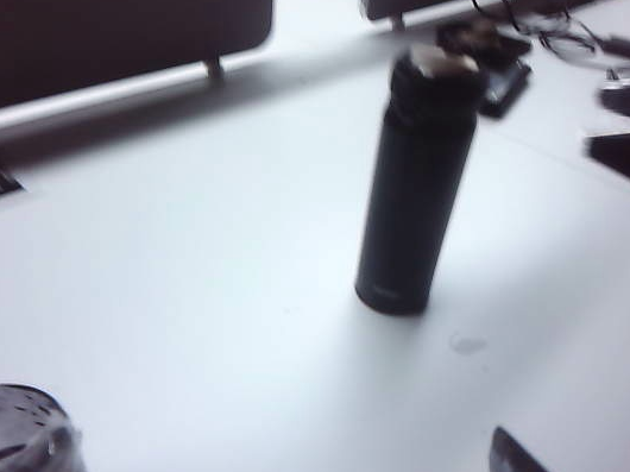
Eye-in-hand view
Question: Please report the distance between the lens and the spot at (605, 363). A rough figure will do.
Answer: 416 mm

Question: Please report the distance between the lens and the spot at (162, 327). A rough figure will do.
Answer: 418 mm

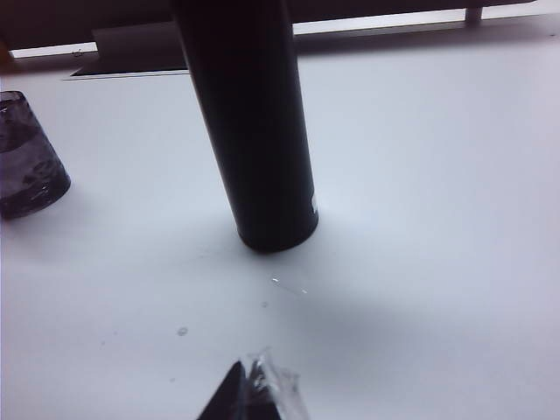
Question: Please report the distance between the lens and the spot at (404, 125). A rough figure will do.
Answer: 405 mm

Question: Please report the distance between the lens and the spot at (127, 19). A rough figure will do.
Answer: 768 mm

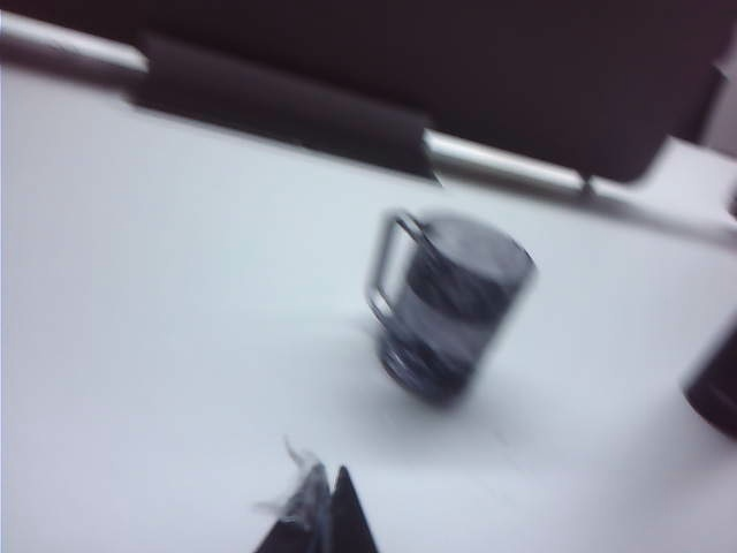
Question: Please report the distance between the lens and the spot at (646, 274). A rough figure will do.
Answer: 654 mm

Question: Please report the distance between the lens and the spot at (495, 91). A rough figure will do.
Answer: 739 mm

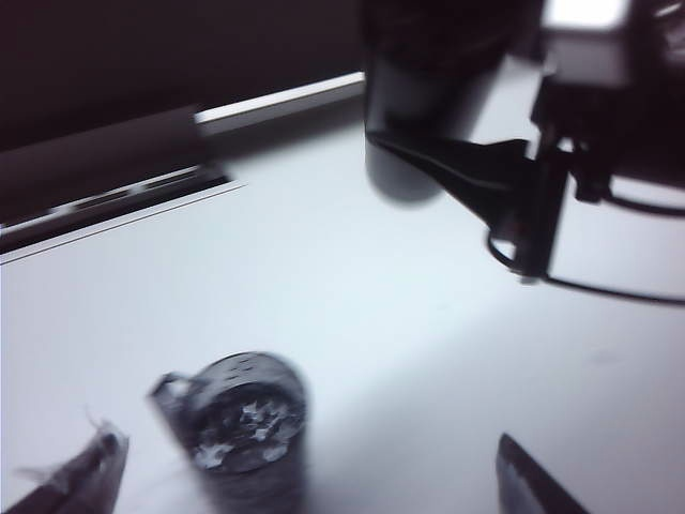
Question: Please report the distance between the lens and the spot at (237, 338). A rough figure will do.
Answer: 433 mm

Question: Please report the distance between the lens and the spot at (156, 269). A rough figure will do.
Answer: 487 mm

